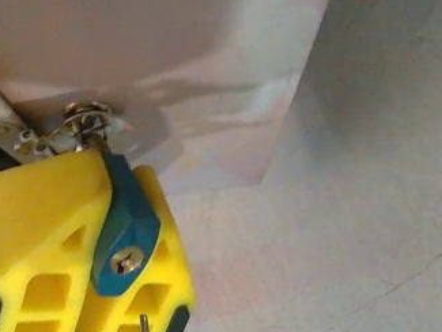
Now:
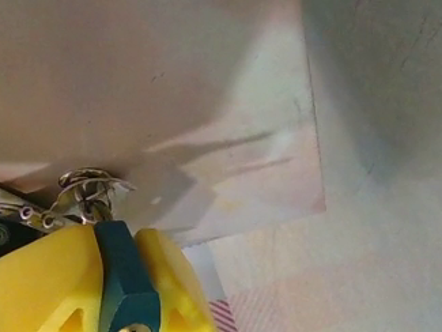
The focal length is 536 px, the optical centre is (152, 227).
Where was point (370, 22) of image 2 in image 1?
out of view
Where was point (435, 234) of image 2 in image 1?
[362, 185]
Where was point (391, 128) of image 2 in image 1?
[331, 89]
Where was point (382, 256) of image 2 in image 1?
[313, 211]
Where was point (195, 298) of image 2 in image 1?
moved
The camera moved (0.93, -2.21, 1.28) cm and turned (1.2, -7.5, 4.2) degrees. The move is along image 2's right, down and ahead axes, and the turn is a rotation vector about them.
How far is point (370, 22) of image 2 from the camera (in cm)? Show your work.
Same point in image 1: out of view, so can't triangulate
Depth ≈ 19.1 cm
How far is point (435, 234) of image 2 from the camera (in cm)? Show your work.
Same point in image 1: (362, 185)
Lens distortion: small
Without the rotation = (362, 185) rotated by (-1.2, 7.5, -4.2) degrees = (444, 175)
Parallax in y = 175 − 234 = -59 px
Pixels from centre = 175 − 227 = -52 px
Depth = (focal length × move down − pixels from centre × move ahead) ÷ parallax = (536 × (-2.21) − (-52) × 1.28) ÷ (-59) = (-1184.56 − (-66.56)) ÷ (-59) = -1118 ÷ (-59) = 18.9 cm
